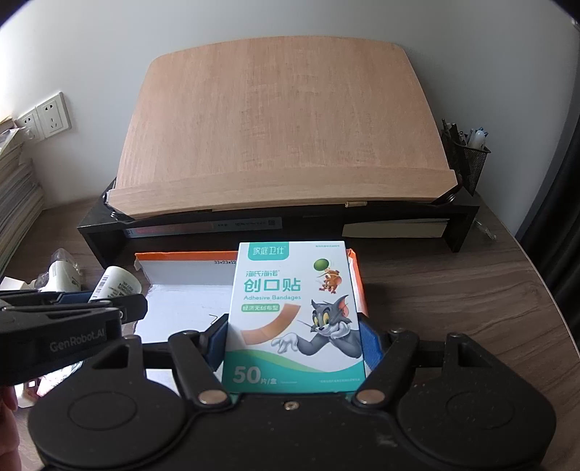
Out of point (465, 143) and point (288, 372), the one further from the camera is point (465, 143).
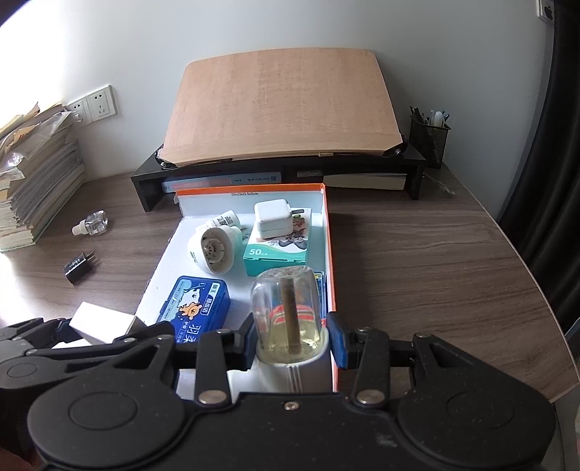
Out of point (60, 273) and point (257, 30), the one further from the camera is point (257, 30).
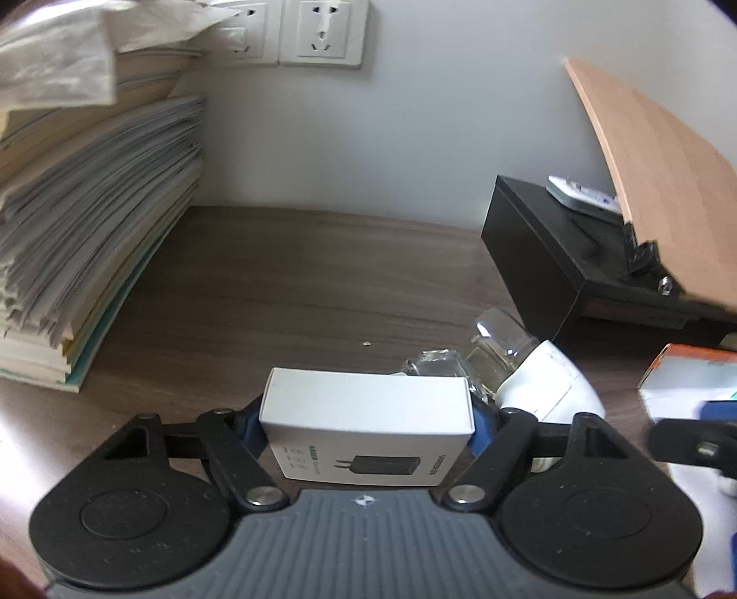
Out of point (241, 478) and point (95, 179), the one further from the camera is point (95, 179).
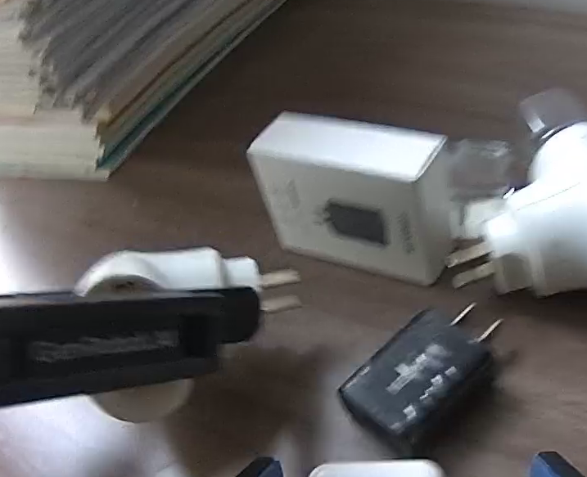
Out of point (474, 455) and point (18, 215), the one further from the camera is point (18, 215).
